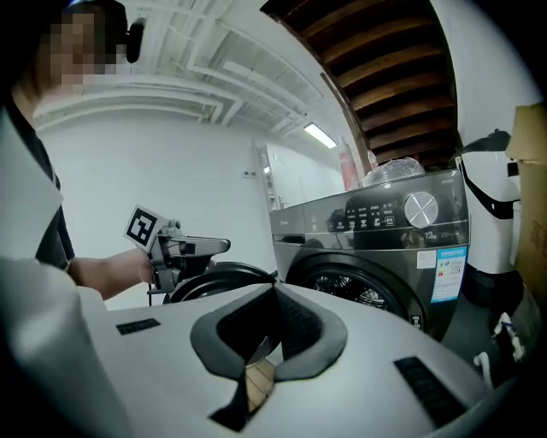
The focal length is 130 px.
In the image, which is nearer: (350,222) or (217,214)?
(350,222)

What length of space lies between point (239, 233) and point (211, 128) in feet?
4.609

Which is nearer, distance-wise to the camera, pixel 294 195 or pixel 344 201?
pixel 344 201

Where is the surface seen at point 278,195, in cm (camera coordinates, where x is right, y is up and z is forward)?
(5.9, 36.5, 186.3)

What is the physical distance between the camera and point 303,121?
1.801m

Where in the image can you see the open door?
(214,278)

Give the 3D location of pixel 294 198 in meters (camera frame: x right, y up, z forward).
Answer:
(0.346, 0.368, 2.169)

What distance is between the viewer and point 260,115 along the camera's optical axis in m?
1.723

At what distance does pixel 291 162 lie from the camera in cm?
226.6

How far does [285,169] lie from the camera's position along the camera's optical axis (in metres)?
2.097

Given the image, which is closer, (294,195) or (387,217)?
(387,217)

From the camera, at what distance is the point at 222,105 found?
114.4 cm

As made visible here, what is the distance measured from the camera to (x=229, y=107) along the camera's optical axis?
1.282 metres

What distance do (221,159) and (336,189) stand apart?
3.277 m

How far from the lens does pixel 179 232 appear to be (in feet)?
0.759

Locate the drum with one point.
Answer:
(355, 287)

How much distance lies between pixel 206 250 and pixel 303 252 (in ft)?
0.933

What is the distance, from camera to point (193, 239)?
20.1cm

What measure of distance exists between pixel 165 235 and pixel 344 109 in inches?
88.11
